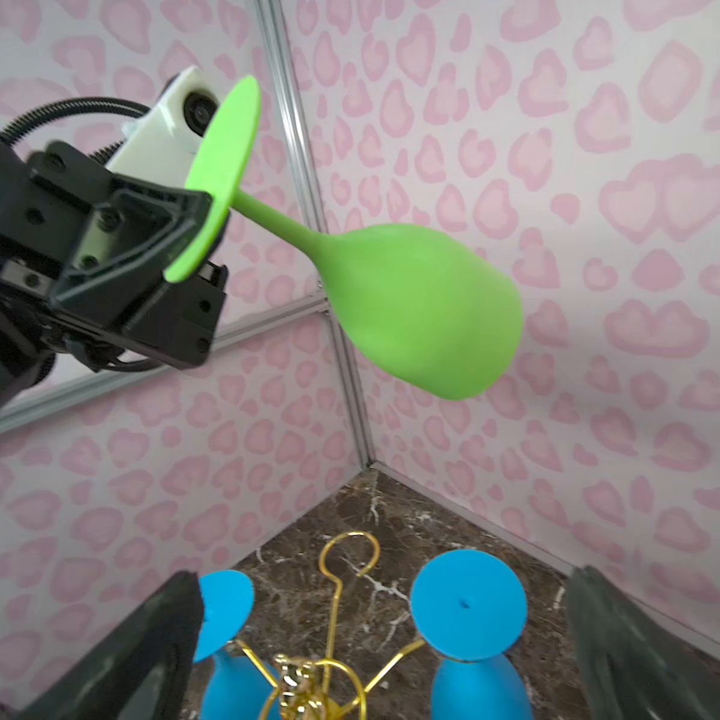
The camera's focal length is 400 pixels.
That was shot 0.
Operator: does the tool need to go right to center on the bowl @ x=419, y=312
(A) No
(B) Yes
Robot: B
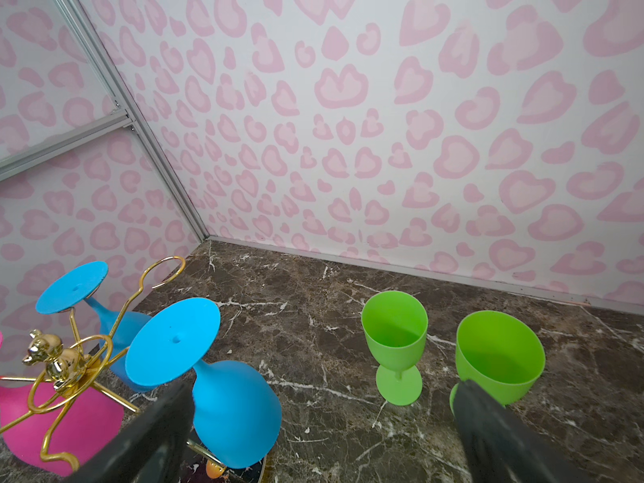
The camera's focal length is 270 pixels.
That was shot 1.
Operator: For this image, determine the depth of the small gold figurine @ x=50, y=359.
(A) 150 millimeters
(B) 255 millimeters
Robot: B
